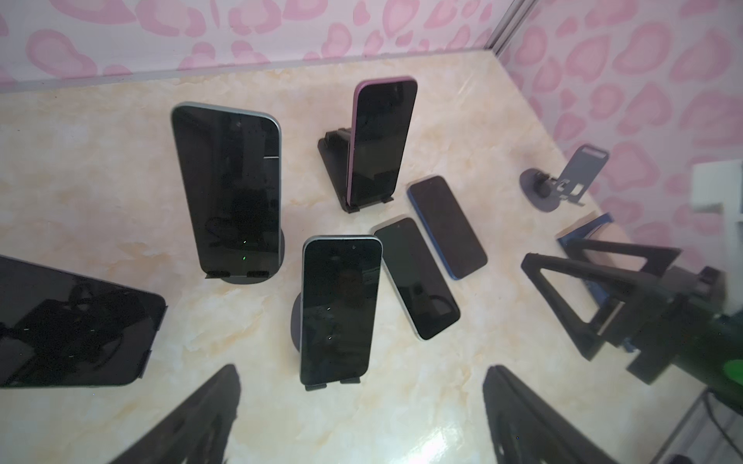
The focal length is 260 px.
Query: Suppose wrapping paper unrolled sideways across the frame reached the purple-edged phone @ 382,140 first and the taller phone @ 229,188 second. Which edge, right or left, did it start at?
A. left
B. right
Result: B.
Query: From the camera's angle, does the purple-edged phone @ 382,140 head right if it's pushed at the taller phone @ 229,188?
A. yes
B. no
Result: B.
